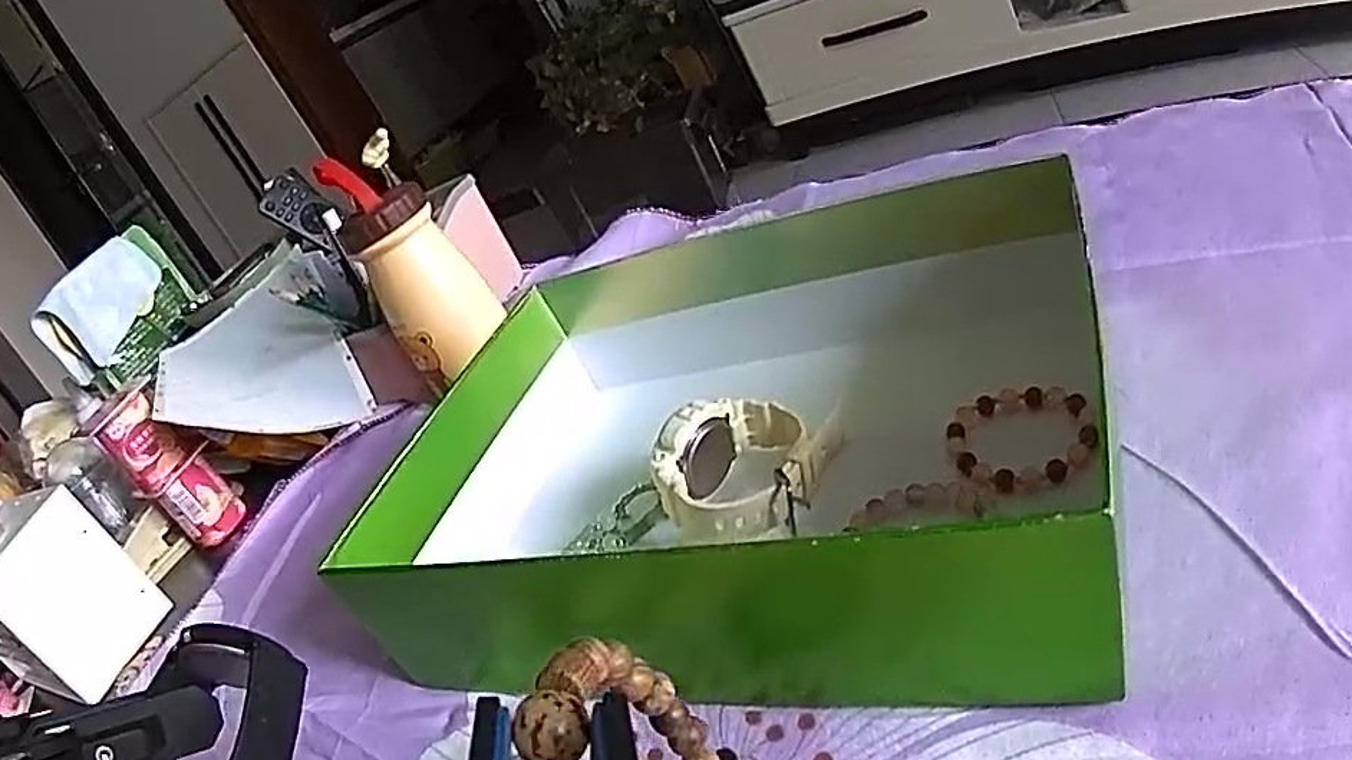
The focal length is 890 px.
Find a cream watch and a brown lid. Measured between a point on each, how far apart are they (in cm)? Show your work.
Cream watch: at (732, 468), depth ≈ 36.6 cm
Brown lid: at (406, 202), depth ≈ 51.5 cm
Gap across the image ≈ 23.6 cm
Depth gap = 51.5 − 36.6 = 14.9 cm
Total distance = √(gap across the image² + depth gap²) = √(23.6² + 14.9²) = 27.9 cm
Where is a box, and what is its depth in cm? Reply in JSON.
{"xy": [940, 293], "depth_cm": 35.7}
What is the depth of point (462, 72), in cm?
344.5
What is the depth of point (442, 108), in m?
3.33
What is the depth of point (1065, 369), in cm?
30.7
